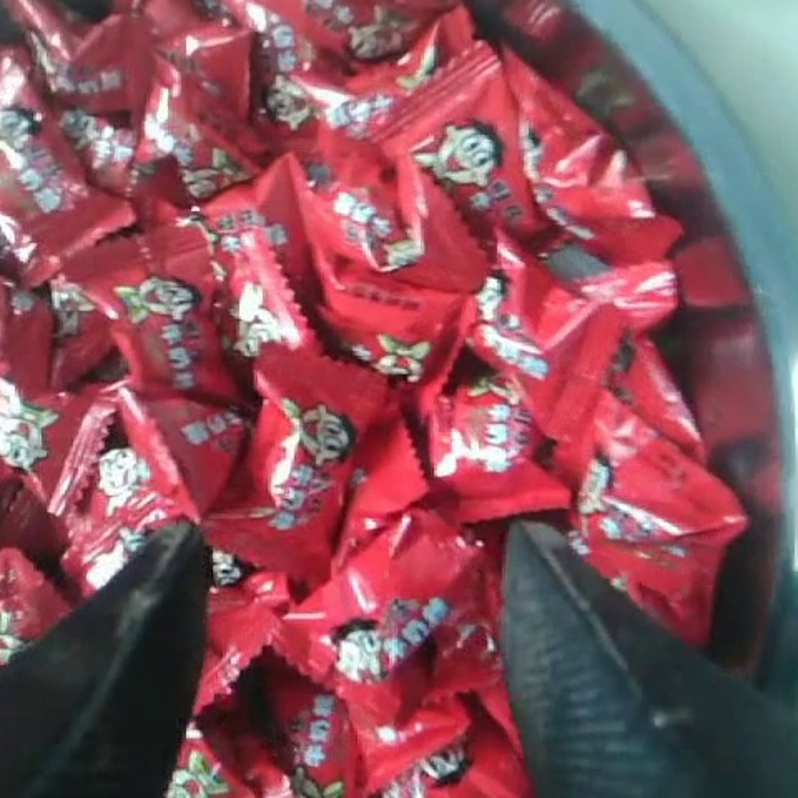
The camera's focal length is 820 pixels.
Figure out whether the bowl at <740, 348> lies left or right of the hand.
right

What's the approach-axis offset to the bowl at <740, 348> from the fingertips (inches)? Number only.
1.1

